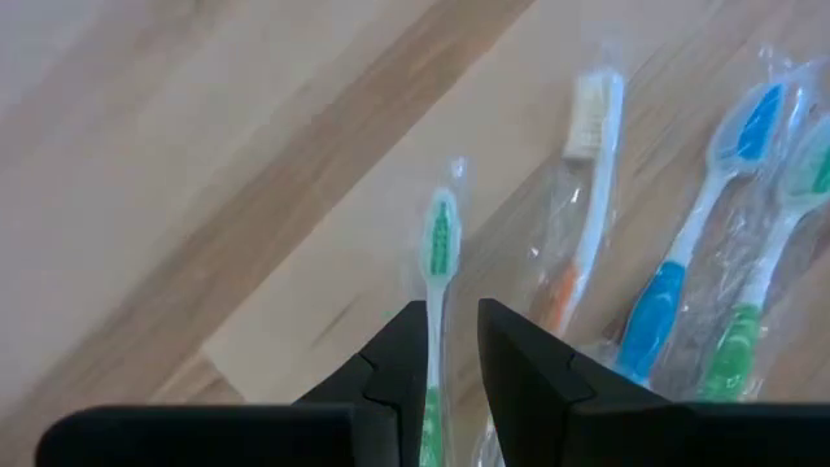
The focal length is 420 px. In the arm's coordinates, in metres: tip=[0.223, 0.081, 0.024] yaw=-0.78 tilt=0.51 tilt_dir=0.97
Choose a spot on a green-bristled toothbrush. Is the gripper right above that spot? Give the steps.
Green-bristled toothbrush: at (442, 232)
Going straight down, the gripper lands at: (457, 308)
Error right in the image: about -0.005 m
Error up in the image: about 0.026 m
Image right, in the arm's axes = (cos(yaw), sin(yaw)) = (cos(-0.78), sin(-0.78)) = (0.711, -0.703)
Image up, in the arm's axes = (-sin(yaw), cos(yaw)) = (0.703, 0.711)
Move = error right * image right + error up * image up = -0.005 * (0.711, -0.703) + 0.026 * (0.703, 0.711) = (0.015, 0.022) m
Goal = tip + move = (0.223, 0.081) + (0.015, 0.022) = (0.238, 0.103) m
Length of the move = sqrt(0.015^2 + 0.022^2) = 0.027 m
Lined up (within 0.02 m)? 0.027 >= 0.02, so no
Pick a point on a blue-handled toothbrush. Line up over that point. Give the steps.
Blue-handled toothbrush: at (739, 147)
Going straight down, the gripper lands at: (457, 308)
Error right in the image: about 0.089 m
Error up in the image: about 0.050 m
Image right, in the arm's axes = (cos(yaw), sin(yaw)) = (cos(-0.78), sin(-0.78)) = (0.711, -0.703)
Image up, in the arm's axes = (-sin(yaw), cos(yaw)) = (0.703, 0.711)
Move = error right * image right + error up * image up = 0.089 * (0.711, -0.703) + 0.050 * (0.703, 0.711) = (0.098, -0.027) m
Goal = tip + move = (0.223, 0.081) + (0.098, -0.027) = (0.321, 0.054) m
Length of the move = sqrt(0.098^2 + (-0.027)^2) = 0.102 m
Lined up already (within 0.02 m)? 0.102 >= 0.02, so no
